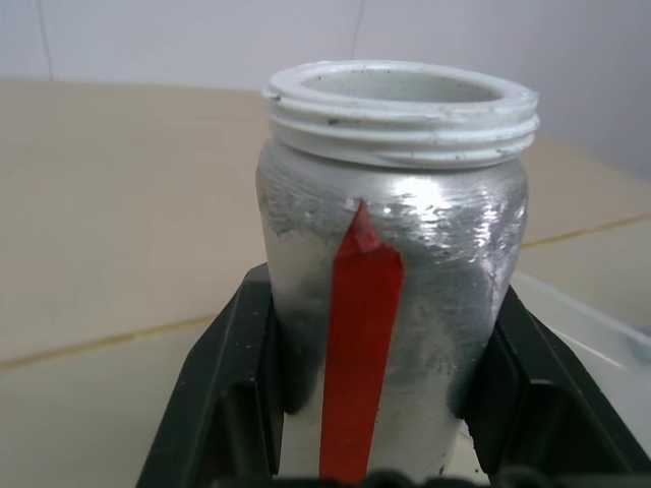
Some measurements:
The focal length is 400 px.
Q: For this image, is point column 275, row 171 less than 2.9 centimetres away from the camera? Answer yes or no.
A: no
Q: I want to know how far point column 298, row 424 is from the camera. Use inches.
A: Roughly 3.0 inches from the viewpoint.
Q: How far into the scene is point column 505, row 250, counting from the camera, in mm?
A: Point column 505, row 250 sits about 59 millimetres away.
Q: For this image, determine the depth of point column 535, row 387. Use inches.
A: The depth is 2.3 inches.
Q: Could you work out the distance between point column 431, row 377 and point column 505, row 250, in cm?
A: Looks like 2.3 centimetres.
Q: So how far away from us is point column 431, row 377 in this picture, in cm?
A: Point column 431, row 377 sits about 6.3 centimetres away.
